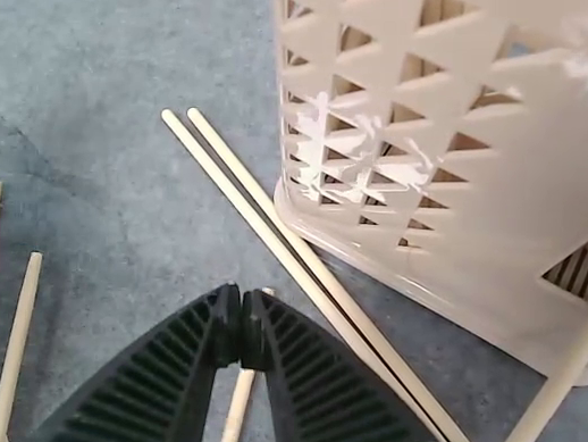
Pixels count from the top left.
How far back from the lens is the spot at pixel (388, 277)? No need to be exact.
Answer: 0.21 meters
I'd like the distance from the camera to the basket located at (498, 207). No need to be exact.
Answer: 0.13 meters
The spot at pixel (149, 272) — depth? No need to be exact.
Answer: 0.21 meters
